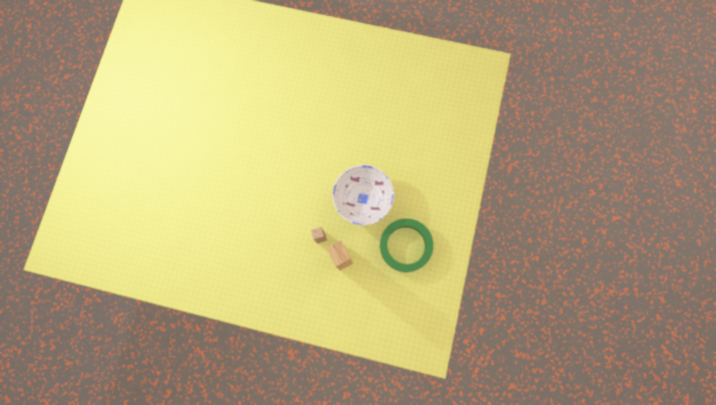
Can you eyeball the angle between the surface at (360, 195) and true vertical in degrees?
90

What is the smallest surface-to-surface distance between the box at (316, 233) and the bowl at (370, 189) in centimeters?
4.4

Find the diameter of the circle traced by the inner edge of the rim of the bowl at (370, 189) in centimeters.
11.8

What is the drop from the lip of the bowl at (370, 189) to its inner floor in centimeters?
4.3

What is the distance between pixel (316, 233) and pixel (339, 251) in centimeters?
7.9

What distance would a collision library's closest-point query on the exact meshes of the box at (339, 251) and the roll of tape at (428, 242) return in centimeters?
5.9

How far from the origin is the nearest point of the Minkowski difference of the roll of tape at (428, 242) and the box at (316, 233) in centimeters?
10.7

